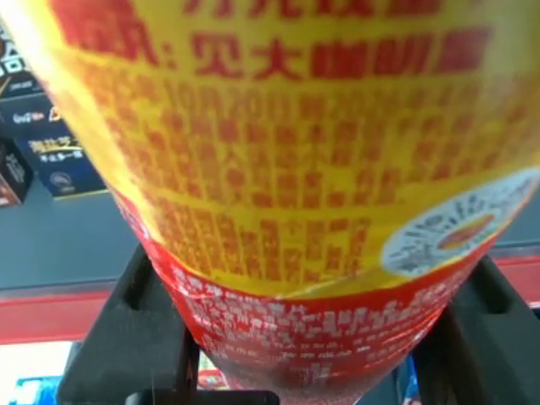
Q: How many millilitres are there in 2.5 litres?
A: There are 2,500 millilitres in 2.5 litres.
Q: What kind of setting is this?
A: Store-style shelves with packaged goods
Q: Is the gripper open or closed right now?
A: It is partly open, with its black jaws on either side of a container.
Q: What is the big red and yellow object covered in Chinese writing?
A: It is a tapered container, probably a cup of packaged food or drink.
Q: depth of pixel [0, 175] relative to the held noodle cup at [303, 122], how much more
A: 34.5cm
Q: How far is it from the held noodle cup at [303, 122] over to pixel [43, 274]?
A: 36.5cm
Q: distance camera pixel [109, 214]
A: 38.6cm
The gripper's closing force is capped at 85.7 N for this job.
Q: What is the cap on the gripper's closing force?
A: The closing force is capped at 85.7 N.
